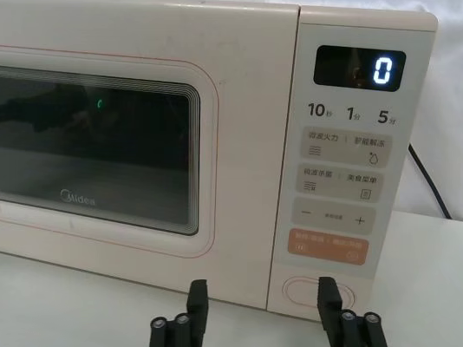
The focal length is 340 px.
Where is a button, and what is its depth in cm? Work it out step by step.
Pixel: (322, 144)
Endpoints: (301, 140), (389, 152)
Size in the image = √((389 − 301)² + (152 − 140)²) = 89 px
Real size ≈ 5.8 cm
Distance = focal length × real size / size in the image = 340 × 5.8 / 89 = 22.2 cm
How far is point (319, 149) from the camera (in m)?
0.234
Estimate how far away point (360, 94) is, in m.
0.215
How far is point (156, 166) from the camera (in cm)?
27.4
